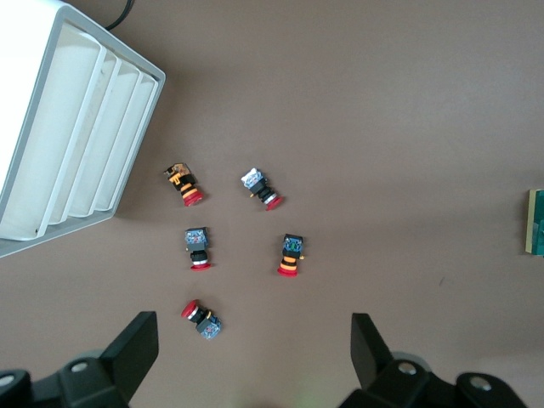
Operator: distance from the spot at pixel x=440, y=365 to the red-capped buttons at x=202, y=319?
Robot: 0.495 meters
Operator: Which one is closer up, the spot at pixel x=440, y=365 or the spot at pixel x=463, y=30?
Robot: The spot at pixel x=463, y=30
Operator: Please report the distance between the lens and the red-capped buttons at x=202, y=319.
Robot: 0.648 meters
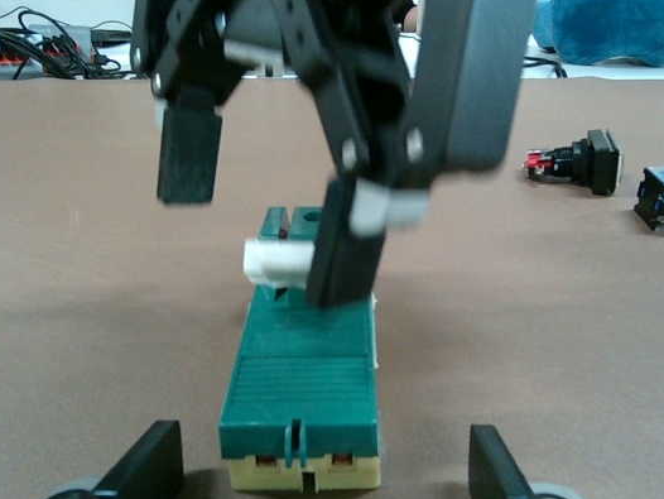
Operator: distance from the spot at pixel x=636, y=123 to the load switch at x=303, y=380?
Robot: 0.507 meters
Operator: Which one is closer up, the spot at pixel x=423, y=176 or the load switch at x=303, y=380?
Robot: The spot at pixel x=423, y=176
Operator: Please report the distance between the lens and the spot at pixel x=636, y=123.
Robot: 0.492 meters
